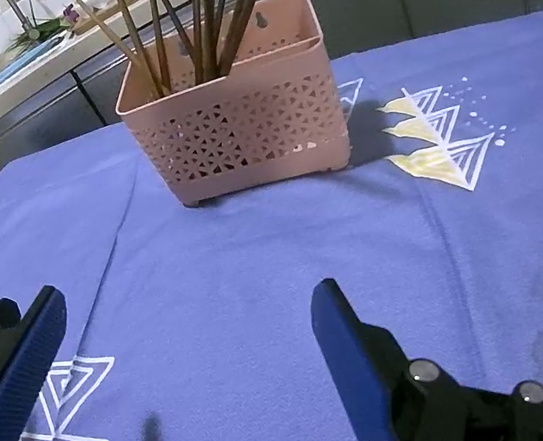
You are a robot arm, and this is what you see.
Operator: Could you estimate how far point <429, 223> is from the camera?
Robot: 25.7 cm
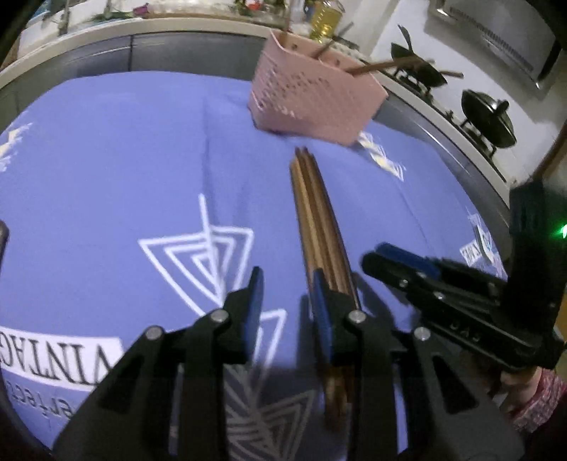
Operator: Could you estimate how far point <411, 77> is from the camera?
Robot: 69.8 cm
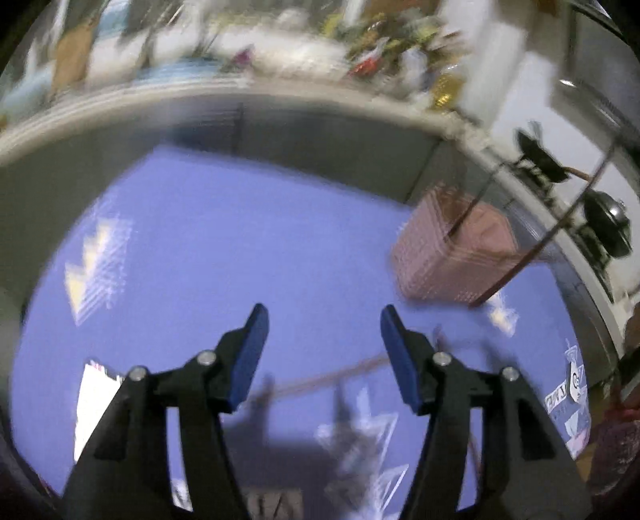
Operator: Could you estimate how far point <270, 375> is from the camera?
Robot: 20.1 cm
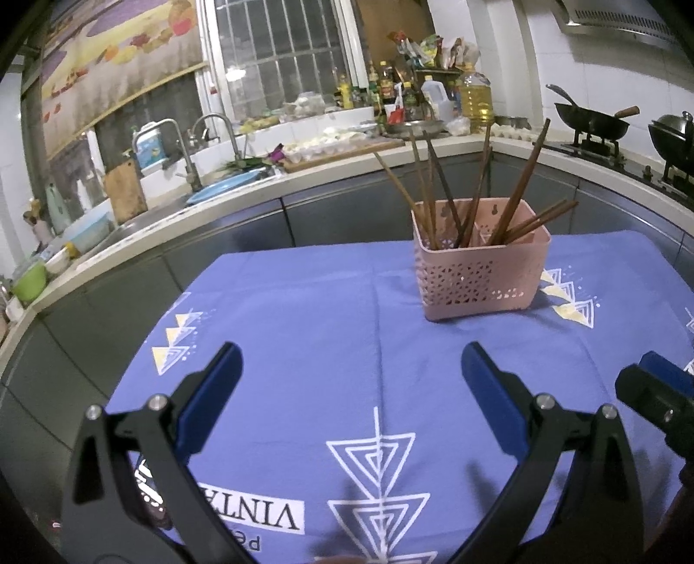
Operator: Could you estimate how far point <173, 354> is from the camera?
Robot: 33.2 cm
